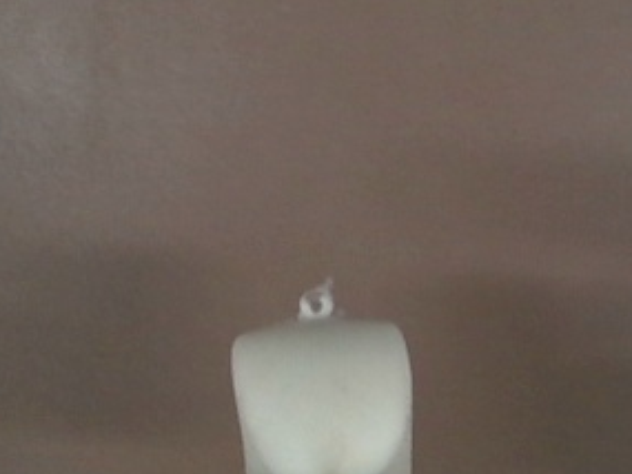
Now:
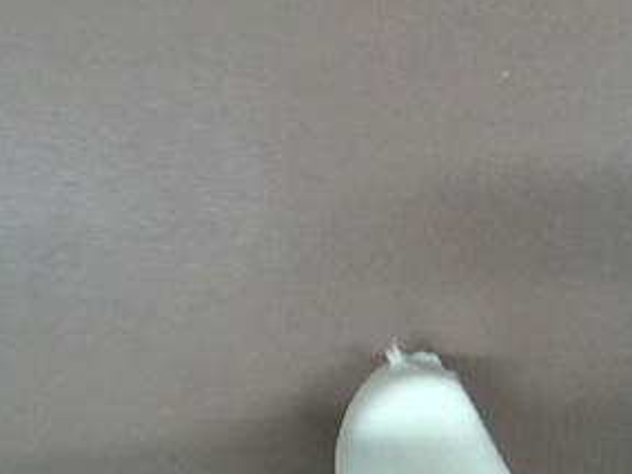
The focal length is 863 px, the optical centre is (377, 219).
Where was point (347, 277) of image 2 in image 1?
[131, 164]
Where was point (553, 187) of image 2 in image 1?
[315, 113]
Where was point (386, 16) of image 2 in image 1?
out of view
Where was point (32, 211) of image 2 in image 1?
out of view
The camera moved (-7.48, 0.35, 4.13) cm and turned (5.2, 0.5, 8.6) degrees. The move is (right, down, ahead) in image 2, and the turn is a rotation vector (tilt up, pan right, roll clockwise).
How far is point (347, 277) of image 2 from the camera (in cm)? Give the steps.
In image 1: (131, 164)
Lens distortion: small
With the camera's turn undone = (131, 164) rotated by (-5.2, -0.5, -8.6) degrees = (123, 280)
Shift in x = 123 - 347 = -224 px
Pixels from centre = 123 - 377 = -254 px
Depth = (focal length * move right - pixels from centre * move ahead) / shift = (863 * (-7.48) - (-254) * 4.13) / (-224) = (-6455.24 - (-1049.02)) / (-224) = -5406.22 / (-224) = 24.1 cm
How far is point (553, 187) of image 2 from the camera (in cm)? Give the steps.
In image 1: (315, 113)
Lens distortion: small
With the camera's turn undone = (315, 113) rotated by (-5.2, -0.5, -8.6) degrees = (299, 202)
Shift in x = 299 - 553 = -254 px
Pixels from centre = 299 - 377 = -78 px
Depth = (focal length * move right - pixels from centre * move ahead) / shift = (863 * (-7.48) - (-78) * 4.13) / (-254) = (-6455.24 - (-322.14)) / (-254) = -6133.1 / (-254) = 24.1 cm
